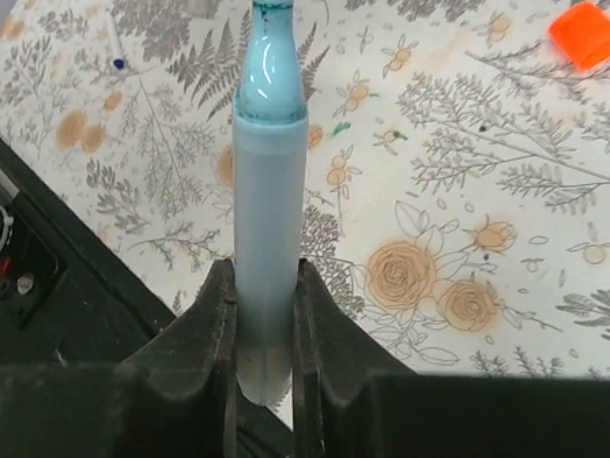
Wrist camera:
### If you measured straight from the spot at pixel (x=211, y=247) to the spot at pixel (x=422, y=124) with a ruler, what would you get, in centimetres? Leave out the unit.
16.4

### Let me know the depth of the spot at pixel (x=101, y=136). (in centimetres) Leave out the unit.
47.1

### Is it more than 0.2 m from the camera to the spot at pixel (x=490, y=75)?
Yes.

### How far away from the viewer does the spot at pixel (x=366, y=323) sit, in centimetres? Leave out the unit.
30.7

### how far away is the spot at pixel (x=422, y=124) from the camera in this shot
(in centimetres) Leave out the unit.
32.8

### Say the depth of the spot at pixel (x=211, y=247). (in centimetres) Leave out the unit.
37.5

